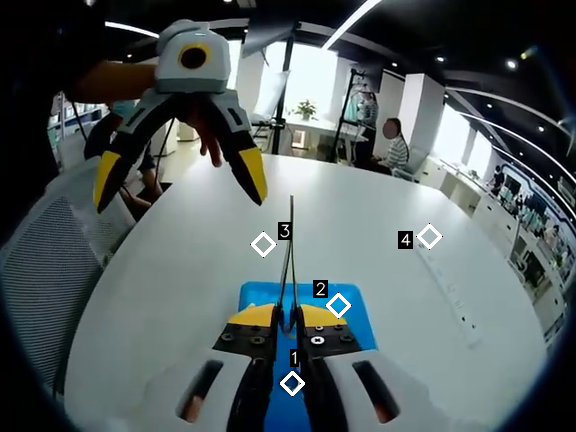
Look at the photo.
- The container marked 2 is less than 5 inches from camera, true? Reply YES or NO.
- NO
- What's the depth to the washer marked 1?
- 5.2 inches
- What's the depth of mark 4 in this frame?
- 15.5 inches
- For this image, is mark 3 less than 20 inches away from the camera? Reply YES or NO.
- YES
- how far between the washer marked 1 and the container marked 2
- 4.0 inches
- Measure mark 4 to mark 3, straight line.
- 16.4 inches
